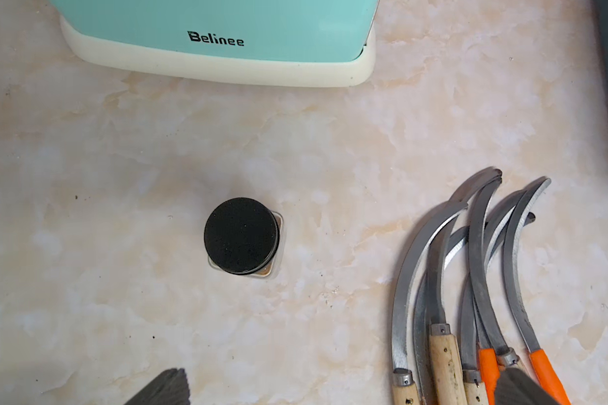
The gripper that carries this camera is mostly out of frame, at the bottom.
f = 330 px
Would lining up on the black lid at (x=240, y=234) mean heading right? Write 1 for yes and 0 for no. 0
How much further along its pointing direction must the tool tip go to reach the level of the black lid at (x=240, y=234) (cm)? 10.1cm.
